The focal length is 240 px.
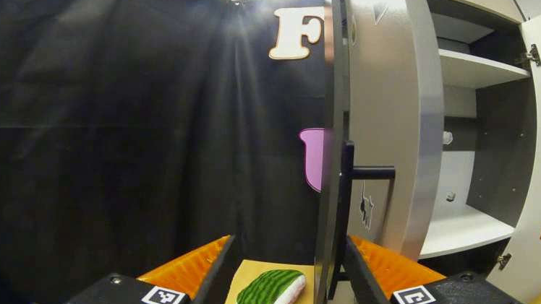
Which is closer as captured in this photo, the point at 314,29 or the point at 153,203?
the point at 153,203

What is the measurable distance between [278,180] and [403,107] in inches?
34.23

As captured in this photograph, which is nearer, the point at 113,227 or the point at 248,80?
the point at 113,227

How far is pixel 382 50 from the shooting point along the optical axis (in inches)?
6.38

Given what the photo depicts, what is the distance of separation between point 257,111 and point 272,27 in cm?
46.0

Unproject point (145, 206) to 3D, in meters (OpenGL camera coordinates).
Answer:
(-0.335, -0.170, -0.540)

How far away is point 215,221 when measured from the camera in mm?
857

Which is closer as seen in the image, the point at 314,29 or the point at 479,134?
the point at 479,134

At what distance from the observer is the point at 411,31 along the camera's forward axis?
103 millimetres

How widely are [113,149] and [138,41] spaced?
0.30 m

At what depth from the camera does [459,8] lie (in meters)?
0.27

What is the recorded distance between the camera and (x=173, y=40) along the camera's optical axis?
56.2cm

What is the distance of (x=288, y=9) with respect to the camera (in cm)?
88.8

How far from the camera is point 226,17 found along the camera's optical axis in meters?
0.82

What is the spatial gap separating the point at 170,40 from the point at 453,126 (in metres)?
0.89

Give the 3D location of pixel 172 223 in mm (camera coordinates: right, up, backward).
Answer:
(-305, -253, -642)

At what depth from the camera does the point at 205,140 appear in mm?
825

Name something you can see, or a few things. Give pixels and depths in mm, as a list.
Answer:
- watermelon-slice plush (270,296): 460 mm
